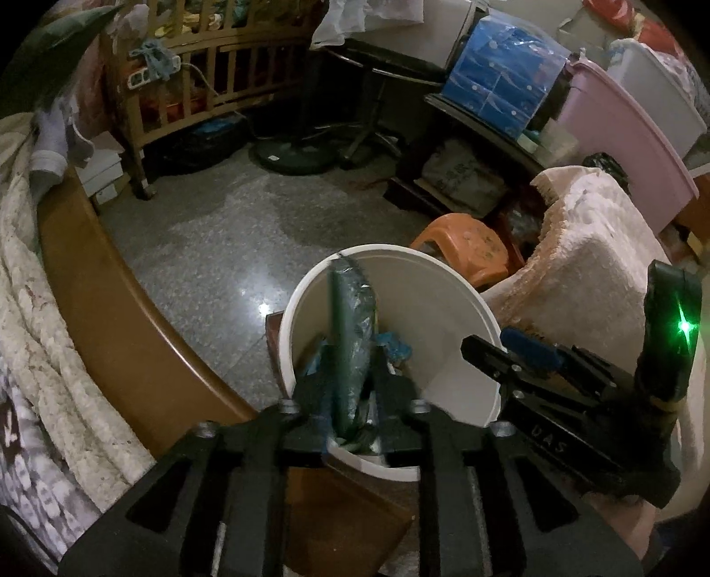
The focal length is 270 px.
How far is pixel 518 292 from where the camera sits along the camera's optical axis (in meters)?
0.373

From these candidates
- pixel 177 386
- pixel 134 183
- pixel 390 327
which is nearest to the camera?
pixel 177 386

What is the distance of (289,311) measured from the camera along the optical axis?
24.5 centimetres

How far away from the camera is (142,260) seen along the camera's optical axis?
2.007 feet

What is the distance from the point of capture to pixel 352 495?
0.118m

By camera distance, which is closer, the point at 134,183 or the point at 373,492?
the point at 373,492

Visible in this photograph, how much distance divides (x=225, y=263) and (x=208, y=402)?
633 mm

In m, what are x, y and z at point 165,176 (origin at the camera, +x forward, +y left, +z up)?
(0.793, 0.703, 0.430)

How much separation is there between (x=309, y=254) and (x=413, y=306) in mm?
443

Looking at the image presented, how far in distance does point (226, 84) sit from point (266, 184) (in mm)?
426

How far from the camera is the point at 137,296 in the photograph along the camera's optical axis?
14.4 centimetres

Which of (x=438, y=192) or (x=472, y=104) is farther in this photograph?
(x=438, y=192)

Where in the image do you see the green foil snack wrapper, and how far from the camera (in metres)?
(351, 320), 0.106 metres

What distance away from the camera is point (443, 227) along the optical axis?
69.6 centimetres

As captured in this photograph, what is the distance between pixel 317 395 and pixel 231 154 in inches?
44.65

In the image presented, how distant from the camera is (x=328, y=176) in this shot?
0.990 metres

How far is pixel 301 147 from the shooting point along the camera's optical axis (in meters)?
0.991

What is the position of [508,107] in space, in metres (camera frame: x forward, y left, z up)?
(0.544, -0.438, 0.510)
